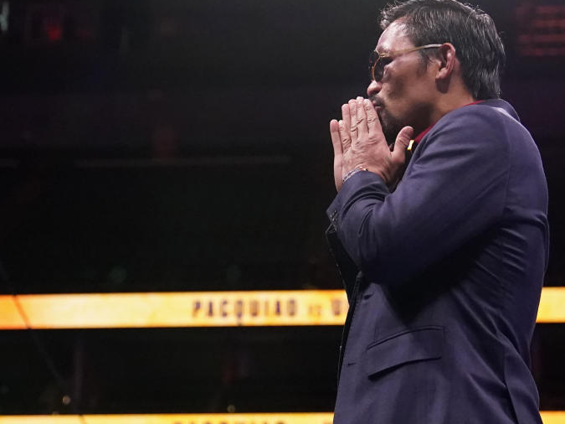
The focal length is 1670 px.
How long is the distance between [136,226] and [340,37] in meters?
2.45

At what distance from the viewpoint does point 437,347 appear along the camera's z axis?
7.97 ft

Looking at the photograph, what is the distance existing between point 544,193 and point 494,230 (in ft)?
0.69

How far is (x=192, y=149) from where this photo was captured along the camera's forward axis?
12942mm

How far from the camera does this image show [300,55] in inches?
472

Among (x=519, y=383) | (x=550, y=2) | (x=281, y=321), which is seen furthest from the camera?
(x=281, y=321)

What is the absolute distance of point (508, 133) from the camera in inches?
105

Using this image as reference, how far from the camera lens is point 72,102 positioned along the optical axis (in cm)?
1291

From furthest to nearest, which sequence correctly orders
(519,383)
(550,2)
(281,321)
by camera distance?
1. (281,321)
2. (550,2)
3. (519,383)

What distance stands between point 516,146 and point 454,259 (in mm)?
241

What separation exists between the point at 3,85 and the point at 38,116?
0.35 meters

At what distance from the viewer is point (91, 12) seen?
36.4ft

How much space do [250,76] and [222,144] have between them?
732mm

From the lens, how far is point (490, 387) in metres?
2.41

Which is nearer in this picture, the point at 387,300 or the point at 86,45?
the point at 387,300

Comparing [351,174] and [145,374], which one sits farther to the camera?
[145,374]

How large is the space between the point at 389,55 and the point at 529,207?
2.18 ft

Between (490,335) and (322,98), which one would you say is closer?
(490,335)

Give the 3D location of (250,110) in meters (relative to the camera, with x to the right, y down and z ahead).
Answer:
(-0.24, -0.78, 12.79)

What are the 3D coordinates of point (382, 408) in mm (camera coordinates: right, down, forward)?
(145, 285, 2424)

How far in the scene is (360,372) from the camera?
8.36ft

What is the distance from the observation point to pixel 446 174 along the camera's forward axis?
8.27 ft

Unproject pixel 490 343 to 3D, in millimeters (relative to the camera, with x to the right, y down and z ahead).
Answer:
(309, 194, 2470)
